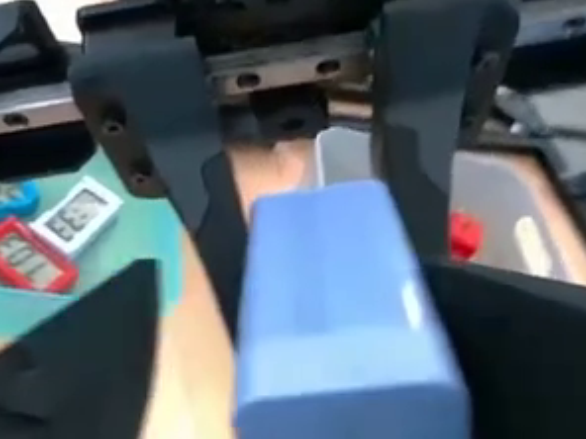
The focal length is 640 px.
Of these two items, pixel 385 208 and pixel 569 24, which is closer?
pixel 385 208

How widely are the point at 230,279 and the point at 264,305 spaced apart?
1.70 inches

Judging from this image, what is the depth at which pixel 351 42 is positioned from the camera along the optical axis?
16.1 cm

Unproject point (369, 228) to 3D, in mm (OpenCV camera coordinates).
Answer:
(12, 1, 105)

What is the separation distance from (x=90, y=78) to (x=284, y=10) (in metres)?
0.05

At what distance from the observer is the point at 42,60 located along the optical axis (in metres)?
0.16

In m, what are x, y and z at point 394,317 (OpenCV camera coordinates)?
(0.013, 0.012, 0.083)

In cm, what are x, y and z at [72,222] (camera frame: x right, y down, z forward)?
(-15.4, 0.2, 43.5)

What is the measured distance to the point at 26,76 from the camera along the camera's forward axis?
0.522ft

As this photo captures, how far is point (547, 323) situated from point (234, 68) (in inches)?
4.18

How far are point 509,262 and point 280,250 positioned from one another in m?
0.48

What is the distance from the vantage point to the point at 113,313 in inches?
3.20

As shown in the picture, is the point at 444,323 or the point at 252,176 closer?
the point at 444,323

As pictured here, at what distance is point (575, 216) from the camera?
0.67m

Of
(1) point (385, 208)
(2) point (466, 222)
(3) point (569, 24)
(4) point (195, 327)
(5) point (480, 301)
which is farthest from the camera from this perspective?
(2) point (466, 222)

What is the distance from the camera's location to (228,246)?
0.13 metres

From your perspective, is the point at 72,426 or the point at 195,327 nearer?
the point at 72,426

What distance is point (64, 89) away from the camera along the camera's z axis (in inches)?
6.27

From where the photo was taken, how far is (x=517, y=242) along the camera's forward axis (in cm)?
54.7

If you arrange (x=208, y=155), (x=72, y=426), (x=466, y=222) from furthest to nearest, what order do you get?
(x=466, y=222) > (x=208, y=155) > (x=72, y=426)

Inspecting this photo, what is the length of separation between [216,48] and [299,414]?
0.359 ft

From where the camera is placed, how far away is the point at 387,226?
0.10 metres

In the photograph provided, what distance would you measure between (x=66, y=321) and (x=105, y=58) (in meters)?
0.08
